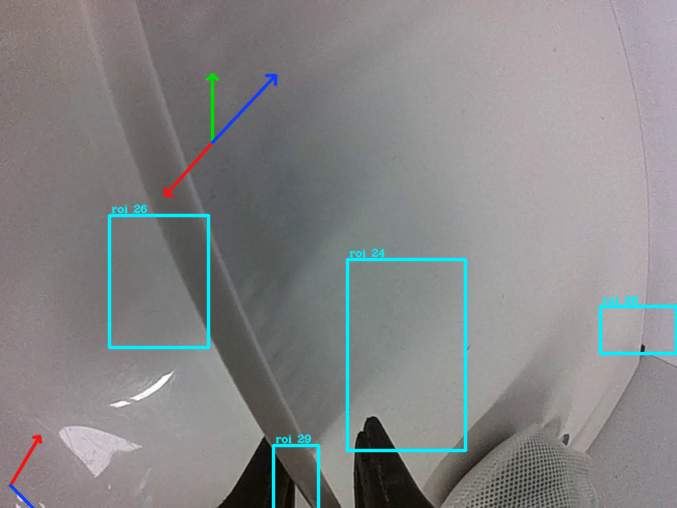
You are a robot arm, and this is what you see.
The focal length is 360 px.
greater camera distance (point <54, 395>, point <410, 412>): point <410, 412>
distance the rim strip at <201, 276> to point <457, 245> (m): 0.132
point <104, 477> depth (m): 0.126
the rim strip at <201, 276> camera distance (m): 0.130
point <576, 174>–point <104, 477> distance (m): 0.371
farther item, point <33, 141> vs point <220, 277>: point <220, 277>
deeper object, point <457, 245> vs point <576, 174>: point <576, 174>
